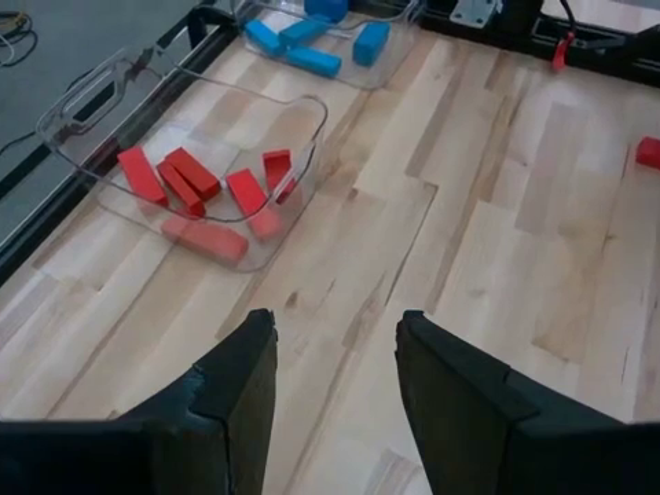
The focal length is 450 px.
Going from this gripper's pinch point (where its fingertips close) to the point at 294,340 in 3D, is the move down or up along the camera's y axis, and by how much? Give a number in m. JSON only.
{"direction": "down", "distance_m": 0.066}

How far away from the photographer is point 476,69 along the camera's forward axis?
0.62 metres

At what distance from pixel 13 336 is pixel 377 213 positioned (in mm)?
386

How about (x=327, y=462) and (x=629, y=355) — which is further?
(x=629, y=355)

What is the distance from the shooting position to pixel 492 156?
1.773 feet

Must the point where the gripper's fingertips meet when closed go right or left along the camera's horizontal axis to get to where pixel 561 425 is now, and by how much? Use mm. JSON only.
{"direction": "right", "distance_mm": 28}

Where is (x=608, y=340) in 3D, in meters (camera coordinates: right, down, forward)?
(0.253, 0.085, 0.422)

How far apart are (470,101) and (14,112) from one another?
6.500ft

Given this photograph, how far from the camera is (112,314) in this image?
16.49 inches

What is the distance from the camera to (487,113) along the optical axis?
578mm

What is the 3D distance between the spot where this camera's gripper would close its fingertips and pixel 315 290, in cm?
33.1

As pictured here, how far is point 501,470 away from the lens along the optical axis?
0.06 meters

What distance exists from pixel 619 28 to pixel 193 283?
696mm

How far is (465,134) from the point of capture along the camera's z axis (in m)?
0.56

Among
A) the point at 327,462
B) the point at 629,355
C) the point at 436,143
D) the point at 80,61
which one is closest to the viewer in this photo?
the point at 327,462

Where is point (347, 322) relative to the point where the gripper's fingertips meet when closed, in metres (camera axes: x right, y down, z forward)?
(0.014, 0.051, 0.313)

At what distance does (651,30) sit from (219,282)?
60.3 centimetres

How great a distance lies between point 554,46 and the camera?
0.63 m

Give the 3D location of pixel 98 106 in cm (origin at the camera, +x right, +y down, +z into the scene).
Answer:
(-25.7, -15.7, 47.5)

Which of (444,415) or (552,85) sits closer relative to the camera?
(444,415)

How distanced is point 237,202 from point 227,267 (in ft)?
0.26

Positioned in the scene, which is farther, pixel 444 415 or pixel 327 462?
pixel 327 462

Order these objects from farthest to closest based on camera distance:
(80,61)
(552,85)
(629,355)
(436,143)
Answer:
(80,61) → (552,85) → (436,143) → (629,355)

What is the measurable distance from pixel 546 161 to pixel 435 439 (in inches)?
20.75

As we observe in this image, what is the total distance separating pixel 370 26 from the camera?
61.5cm

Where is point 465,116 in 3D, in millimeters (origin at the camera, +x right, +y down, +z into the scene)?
(169, -166, 576)

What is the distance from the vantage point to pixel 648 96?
1.967ft
